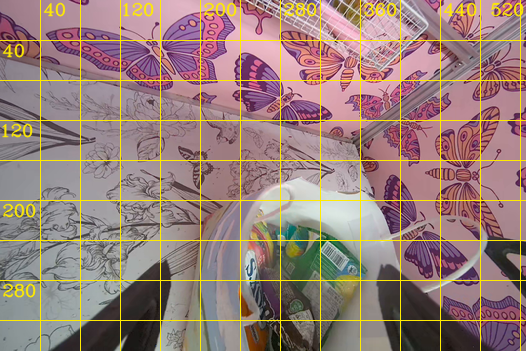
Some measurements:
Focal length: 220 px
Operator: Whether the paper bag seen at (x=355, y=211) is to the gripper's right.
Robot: yes
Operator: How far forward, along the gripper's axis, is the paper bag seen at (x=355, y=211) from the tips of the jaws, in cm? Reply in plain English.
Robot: 16.8 cm forward.
